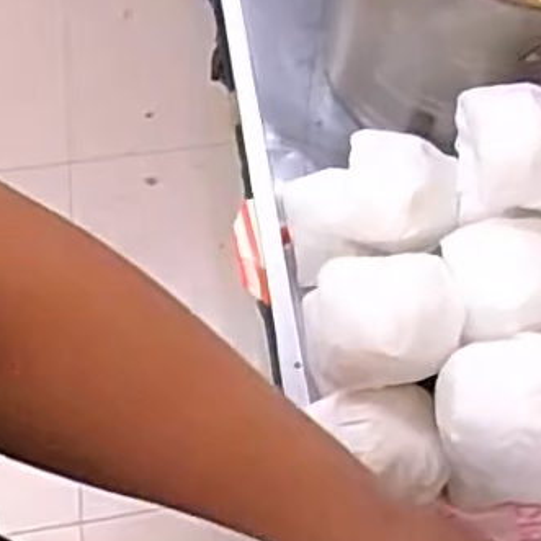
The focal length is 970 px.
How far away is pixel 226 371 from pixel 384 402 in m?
0.153

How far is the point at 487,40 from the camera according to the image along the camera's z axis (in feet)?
1.828

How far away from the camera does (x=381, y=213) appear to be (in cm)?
56.0

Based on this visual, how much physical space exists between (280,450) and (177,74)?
1260 mm

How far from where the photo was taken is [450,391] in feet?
1.697

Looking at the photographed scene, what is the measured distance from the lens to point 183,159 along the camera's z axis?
1570mm

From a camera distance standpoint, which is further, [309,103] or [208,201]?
[208,201]

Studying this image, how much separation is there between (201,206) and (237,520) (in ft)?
3.879

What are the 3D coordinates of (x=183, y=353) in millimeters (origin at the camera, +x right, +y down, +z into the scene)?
(-35, 34, 402)

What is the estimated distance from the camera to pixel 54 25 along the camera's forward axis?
1.767 m

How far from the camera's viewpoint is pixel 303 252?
606 millimetres

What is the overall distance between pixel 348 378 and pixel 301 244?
0.111 m

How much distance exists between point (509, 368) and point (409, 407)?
0.067 m

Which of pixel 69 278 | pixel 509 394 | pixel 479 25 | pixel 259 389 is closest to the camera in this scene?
pixel 69 278

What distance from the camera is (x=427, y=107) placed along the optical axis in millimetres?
634

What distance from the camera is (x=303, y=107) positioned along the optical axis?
0.688 m

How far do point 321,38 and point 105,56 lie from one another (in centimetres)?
105.8

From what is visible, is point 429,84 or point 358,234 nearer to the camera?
point 358,234

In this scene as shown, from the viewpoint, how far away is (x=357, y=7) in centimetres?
66.2

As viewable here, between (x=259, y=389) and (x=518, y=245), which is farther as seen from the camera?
(x=518, y=245)

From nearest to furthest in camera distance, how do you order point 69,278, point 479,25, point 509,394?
point 69,278 < point 509,394 < point 479,25

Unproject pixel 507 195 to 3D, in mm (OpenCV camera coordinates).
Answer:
(132, -42, 529)

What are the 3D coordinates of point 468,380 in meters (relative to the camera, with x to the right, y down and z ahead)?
(0.106, 0.059, 0.514)
